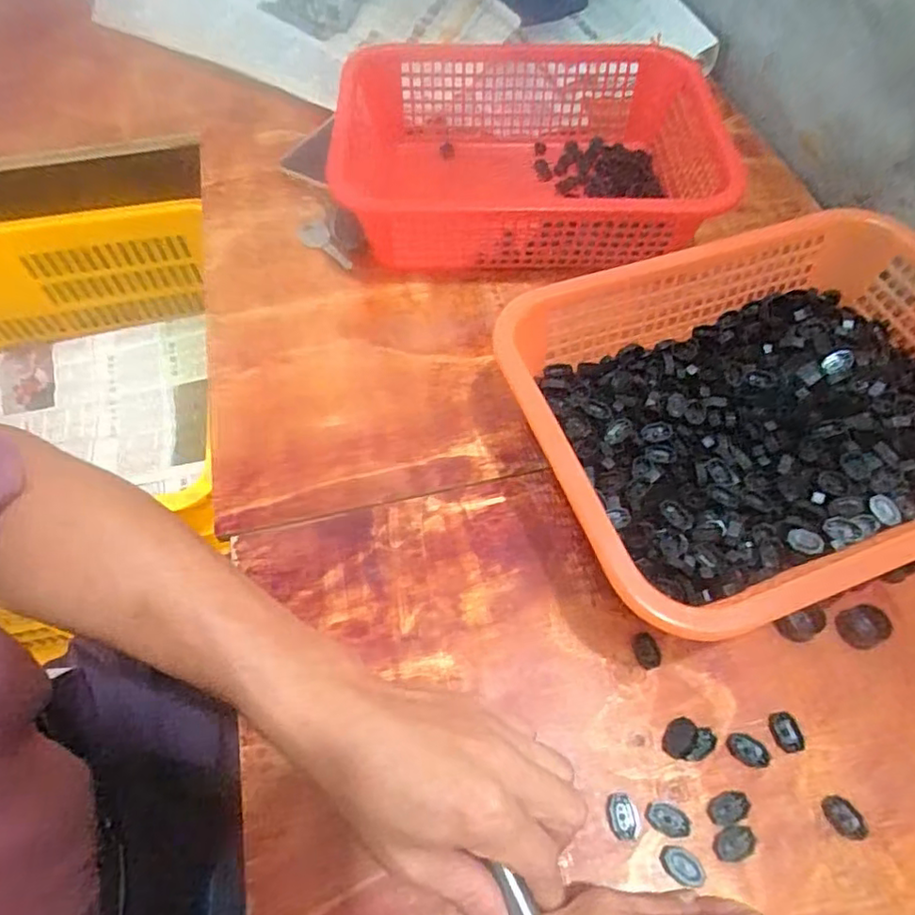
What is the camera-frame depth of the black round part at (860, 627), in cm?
37.8
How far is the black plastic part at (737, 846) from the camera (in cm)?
32.3
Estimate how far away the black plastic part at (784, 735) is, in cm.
35.2
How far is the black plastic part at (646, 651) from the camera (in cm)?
37.9
